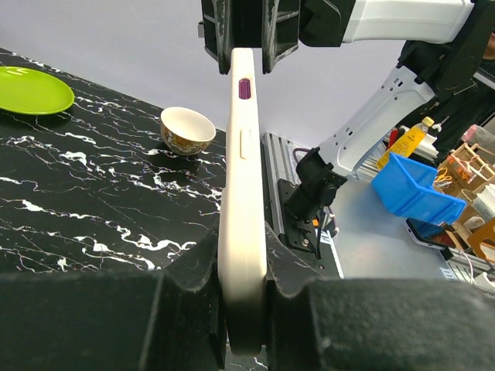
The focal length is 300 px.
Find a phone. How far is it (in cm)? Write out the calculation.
Pixel: (428, 235)
Edges: (406, 223), (452, 247)
Span in pixels = √((452 − 406)² + (247 − 223)²) = 52 px
Physical span ≈ 14.9 cm
Depth = focal length × physical span ÷ span in pixels = 300 × 14.9 ÷ 52 = 86.0 cm
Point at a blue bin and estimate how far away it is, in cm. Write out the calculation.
Pixel: (403, 185)
Edges: (375, 177), (463, 209)
Span in pixels = √((463 − 375)² + (209 − 177)²) = 94 px
Physical span ≈ 26.2 cm
Depth = focal length × physical span ÷ span in pixels = 300 × 26.2 ÷ 94 = 83.6 cm
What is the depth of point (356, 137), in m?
0.504
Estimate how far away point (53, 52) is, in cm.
70.5
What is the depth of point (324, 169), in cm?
54.2
